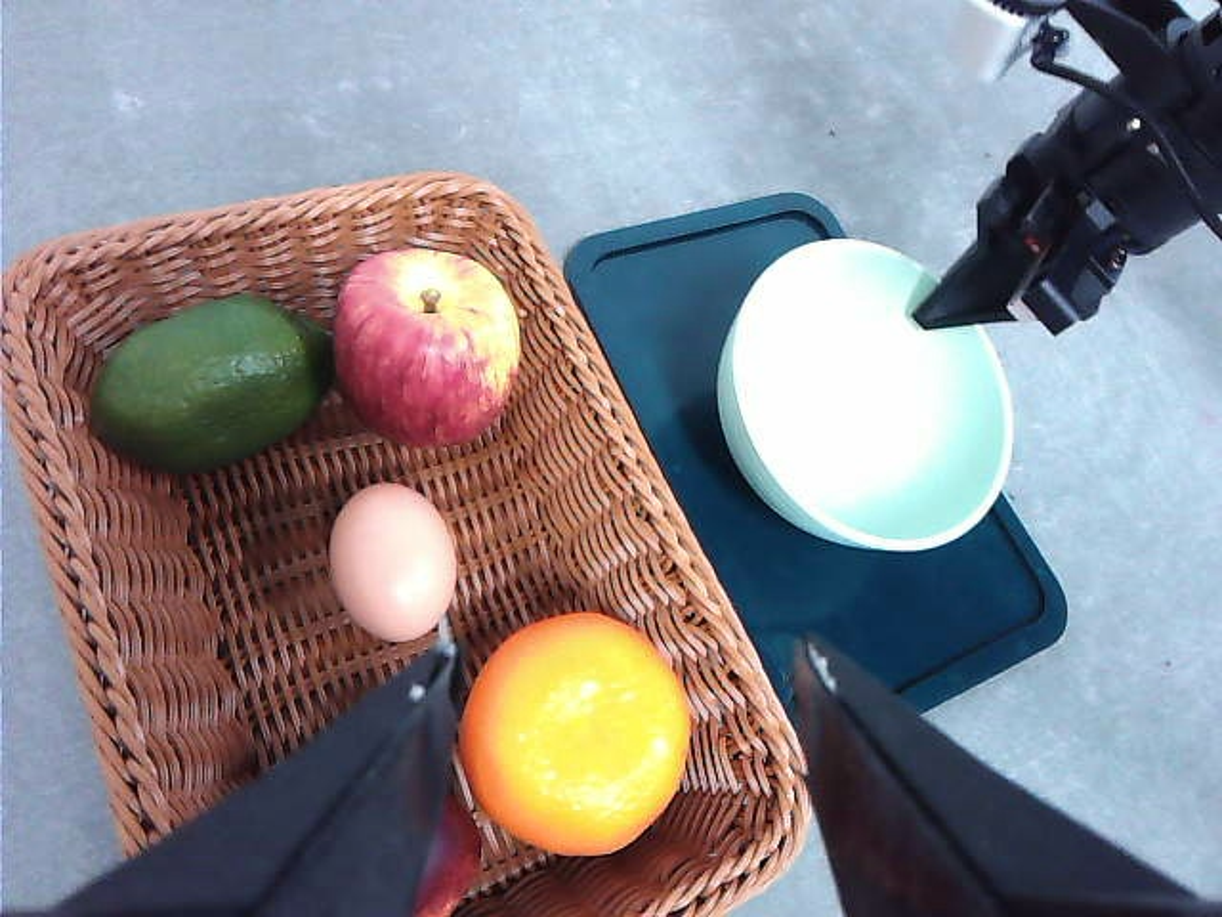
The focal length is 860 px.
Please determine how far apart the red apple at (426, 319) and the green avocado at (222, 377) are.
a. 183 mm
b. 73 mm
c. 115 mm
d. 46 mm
b. 73 mm
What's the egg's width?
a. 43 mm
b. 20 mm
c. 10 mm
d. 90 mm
a. 43 mm
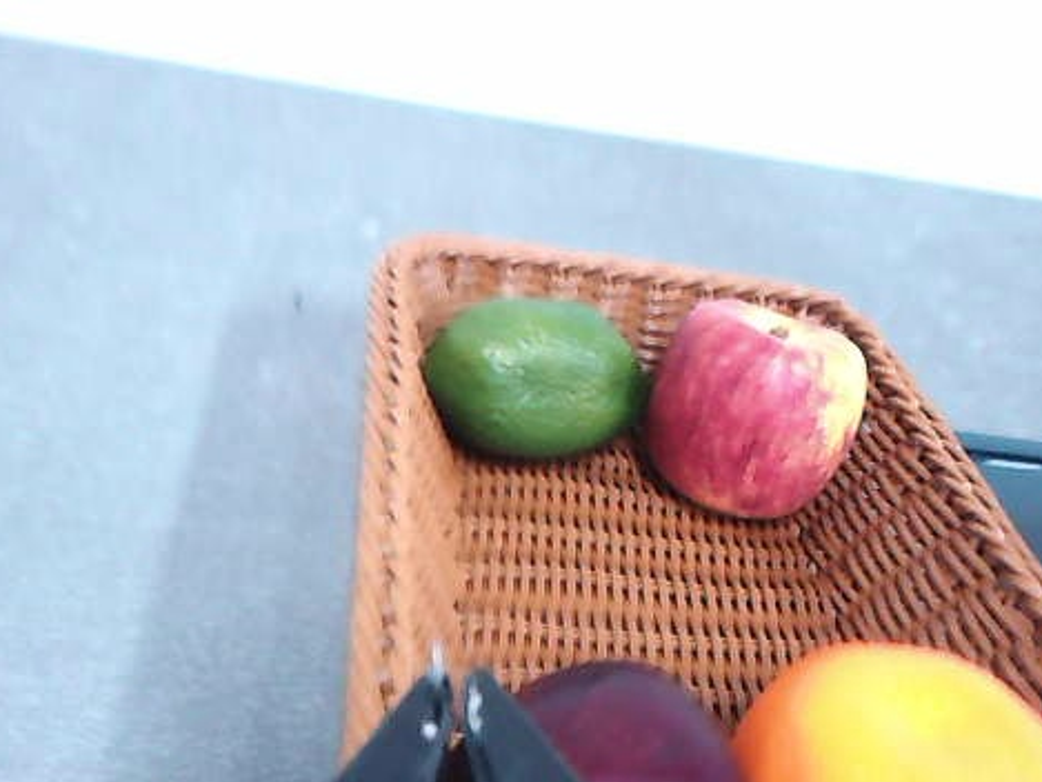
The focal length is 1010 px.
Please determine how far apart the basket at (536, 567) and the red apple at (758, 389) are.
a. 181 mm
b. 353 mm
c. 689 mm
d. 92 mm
d. 92 mm
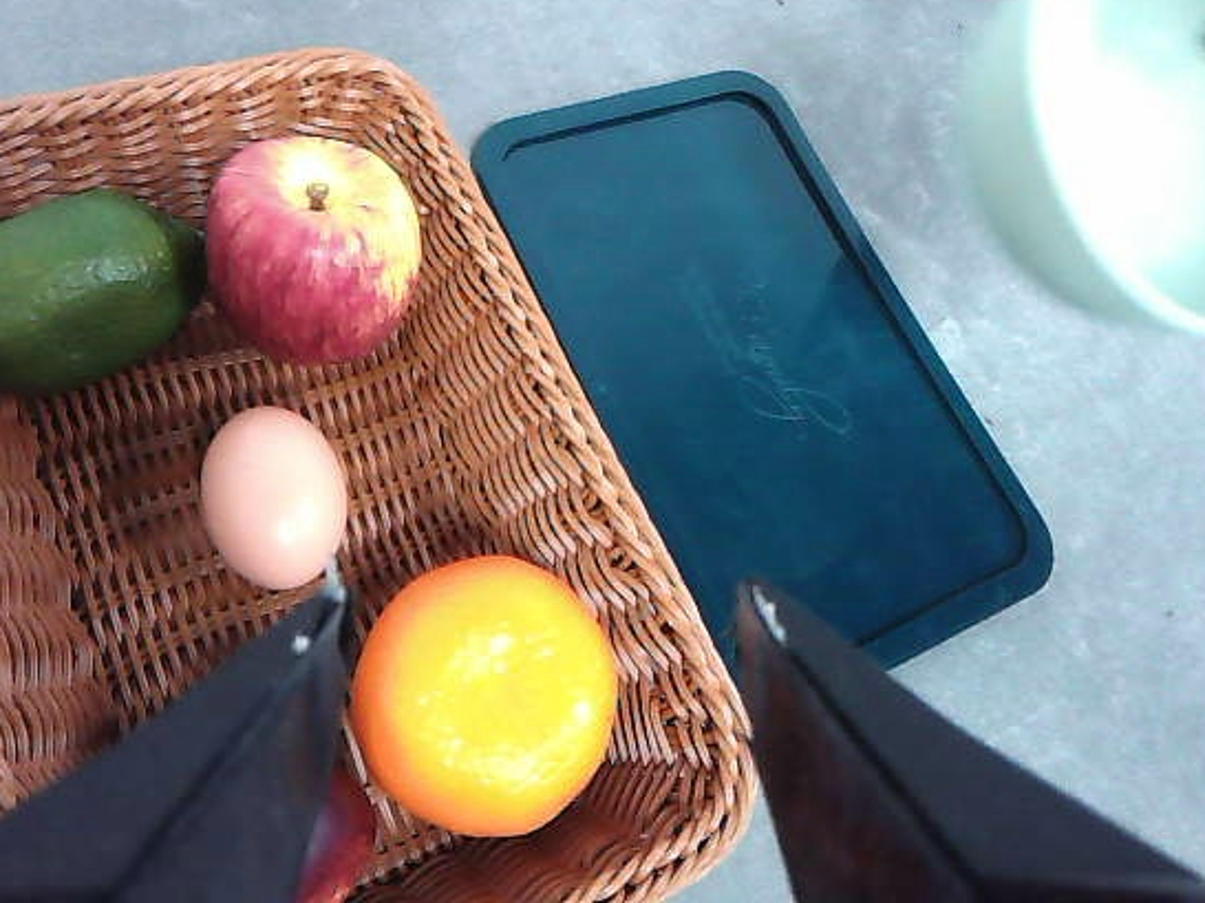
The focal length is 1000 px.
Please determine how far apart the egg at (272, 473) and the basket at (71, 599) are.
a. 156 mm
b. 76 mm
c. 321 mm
b. 76 mm
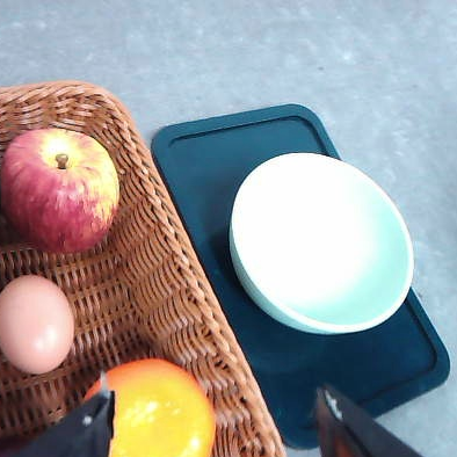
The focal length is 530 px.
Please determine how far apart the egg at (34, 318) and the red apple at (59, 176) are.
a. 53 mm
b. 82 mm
b. 82 mm
